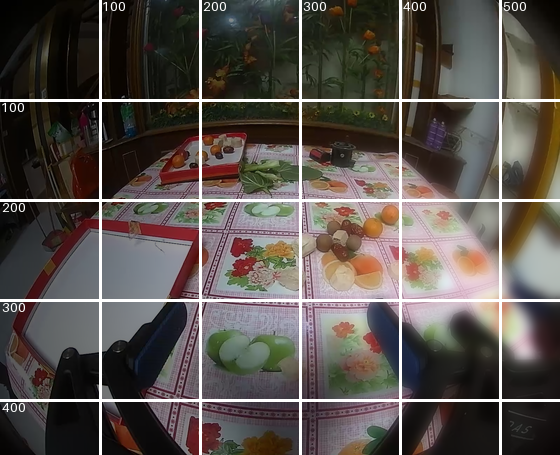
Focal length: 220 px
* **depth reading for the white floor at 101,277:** 0.231 m
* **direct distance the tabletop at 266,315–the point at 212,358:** 0.074 m
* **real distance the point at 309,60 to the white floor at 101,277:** 1.469 m
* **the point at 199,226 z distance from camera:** 0.338 m
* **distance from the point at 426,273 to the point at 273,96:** 1.317 m
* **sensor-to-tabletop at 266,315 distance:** 0.222 m
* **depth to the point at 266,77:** 1.072 m
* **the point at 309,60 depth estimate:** 1.003 m
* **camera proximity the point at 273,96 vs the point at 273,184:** the point at 273,184
